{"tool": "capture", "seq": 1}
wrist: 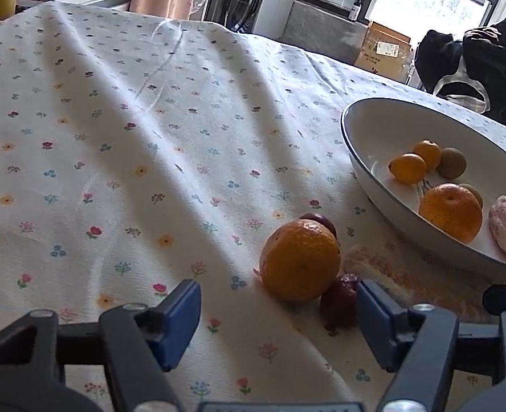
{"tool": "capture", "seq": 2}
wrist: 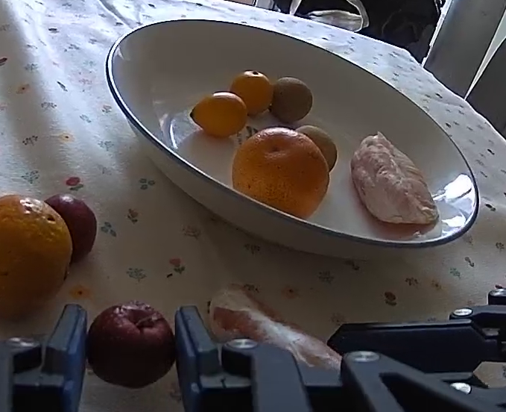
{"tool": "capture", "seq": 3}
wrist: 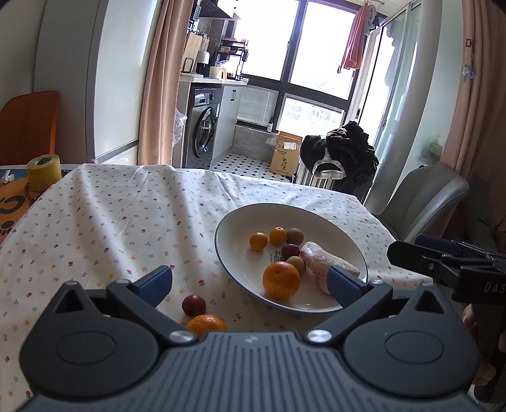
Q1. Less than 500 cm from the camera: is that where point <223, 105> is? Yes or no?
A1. Yes.

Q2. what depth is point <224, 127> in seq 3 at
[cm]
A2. Its depth is about 234.3 cm.

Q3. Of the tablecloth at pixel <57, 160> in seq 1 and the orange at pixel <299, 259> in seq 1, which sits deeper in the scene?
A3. The tablecloth is deeper.

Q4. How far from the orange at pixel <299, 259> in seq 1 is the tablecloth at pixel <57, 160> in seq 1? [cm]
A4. roughly 15.2 cm

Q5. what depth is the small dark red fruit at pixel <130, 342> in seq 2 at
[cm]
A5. It's 13.1 cm away.

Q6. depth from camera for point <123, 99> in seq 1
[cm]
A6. Maybe 28.3 cm.

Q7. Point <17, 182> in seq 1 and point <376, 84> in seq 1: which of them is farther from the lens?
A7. Point <376, 84> in seq 1 is further.

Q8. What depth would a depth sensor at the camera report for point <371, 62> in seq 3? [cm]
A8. Looks like 168.3 cm.

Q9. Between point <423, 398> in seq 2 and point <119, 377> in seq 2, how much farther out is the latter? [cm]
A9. Point <119, 377> in seq 2 is 4.2 cm farther back.

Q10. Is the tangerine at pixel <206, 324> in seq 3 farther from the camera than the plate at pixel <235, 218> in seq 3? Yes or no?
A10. No.

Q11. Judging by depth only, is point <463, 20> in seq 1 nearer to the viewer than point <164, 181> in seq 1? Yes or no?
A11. No.

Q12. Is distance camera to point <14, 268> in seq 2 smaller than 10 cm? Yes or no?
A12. No.

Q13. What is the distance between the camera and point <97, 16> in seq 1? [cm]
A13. Somewhere near 43.7 cm.

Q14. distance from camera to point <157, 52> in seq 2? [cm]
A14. Somewhere near 30.1 cm.

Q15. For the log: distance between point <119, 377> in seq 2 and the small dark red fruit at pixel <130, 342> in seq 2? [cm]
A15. 1.0 cm or so.

